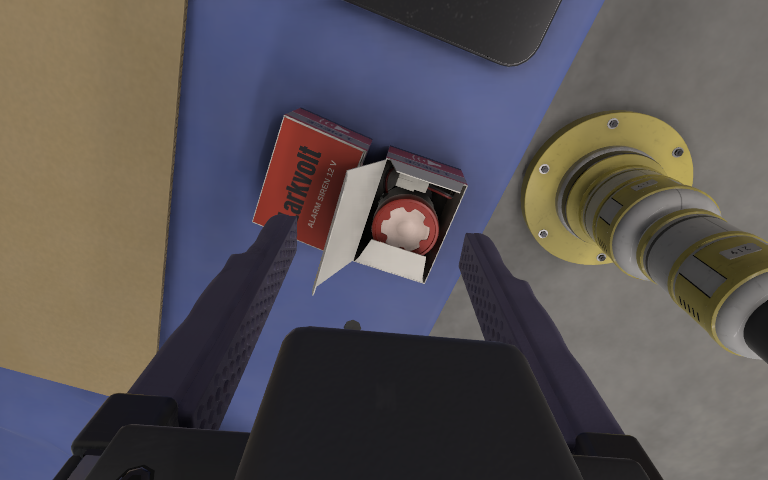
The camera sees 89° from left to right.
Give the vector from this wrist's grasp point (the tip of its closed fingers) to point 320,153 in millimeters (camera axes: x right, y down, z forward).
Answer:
(-43, -62, 108)

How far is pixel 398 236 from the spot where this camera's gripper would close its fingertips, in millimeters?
139

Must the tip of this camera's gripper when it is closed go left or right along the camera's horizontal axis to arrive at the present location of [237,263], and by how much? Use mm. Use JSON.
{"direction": "left", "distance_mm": 44}

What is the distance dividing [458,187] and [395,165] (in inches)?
1.79

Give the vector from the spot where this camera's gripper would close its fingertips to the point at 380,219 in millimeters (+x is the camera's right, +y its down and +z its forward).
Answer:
(-1, -16, 130)

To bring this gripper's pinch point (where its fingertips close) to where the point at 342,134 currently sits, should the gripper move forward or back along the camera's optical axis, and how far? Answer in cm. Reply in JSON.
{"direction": "forward", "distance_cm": 11.9}

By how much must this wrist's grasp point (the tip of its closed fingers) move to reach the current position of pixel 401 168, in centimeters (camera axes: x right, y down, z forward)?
(1.3, -4.9, 9.4)

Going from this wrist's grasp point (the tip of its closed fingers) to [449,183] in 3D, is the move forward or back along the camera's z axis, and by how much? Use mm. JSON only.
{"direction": "forward", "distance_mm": 100}

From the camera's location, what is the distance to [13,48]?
0.980ft

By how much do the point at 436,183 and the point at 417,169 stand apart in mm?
24

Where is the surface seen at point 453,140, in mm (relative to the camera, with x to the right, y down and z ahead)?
(56, -80, 313)

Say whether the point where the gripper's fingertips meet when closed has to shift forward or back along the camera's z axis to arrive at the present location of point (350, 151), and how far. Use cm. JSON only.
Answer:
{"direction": "forward", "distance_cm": 10.6}

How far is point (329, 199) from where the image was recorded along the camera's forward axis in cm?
29.1

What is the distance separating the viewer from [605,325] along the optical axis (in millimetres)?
1254

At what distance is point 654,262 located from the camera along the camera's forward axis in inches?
27.63

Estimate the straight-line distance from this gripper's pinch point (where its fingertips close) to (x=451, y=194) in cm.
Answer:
14.9

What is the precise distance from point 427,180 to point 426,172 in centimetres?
2.0

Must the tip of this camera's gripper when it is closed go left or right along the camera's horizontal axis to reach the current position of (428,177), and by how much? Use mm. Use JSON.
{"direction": "right", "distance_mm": 32}

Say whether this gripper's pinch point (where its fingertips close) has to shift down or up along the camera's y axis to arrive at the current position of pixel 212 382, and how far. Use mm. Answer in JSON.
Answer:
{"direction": "down", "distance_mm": 29}

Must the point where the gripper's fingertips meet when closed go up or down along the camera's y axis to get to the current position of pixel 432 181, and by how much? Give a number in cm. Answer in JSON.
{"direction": "up", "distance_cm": 4.0}
